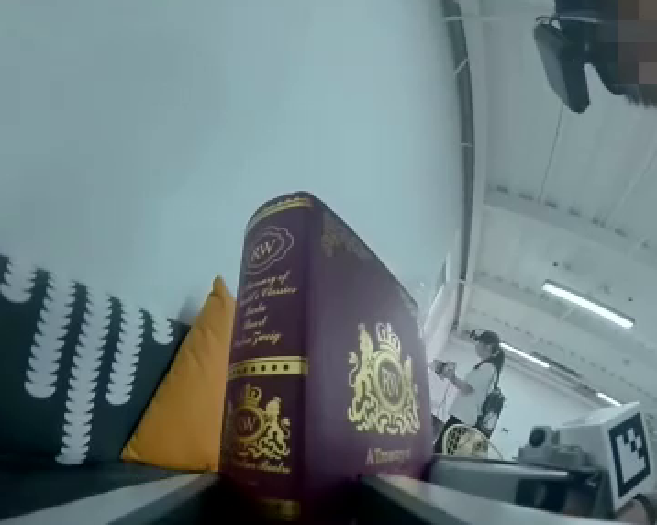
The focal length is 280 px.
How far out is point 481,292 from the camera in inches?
168.28

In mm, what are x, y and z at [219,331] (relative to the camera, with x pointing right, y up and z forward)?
(-208, -125, 490)

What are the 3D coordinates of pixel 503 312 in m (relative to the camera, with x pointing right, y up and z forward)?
(3.131, -0.733, 4.601)

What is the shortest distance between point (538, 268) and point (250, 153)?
3.774 m

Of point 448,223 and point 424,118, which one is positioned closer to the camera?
point 424,118

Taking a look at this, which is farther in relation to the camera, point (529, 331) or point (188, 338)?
point (529, 331)

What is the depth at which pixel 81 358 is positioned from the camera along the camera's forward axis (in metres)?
0.306

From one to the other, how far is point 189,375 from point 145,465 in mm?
198

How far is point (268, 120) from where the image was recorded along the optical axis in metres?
0.690

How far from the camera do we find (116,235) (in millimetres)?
429

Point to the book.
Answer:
[312, 391]

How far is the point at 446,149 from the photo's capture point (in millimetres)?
1993

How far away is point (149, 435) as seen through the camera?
0.350 m

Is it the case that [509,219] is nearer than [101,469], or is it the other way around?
[101,469]

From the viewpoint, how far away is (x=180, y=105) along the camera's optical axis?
19.47 inches

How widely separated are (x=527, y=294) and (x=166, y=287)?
455.9 centimetres

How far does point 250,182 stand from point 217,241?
0.555ft

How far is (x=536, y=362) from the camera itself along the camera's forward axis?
4754 mm
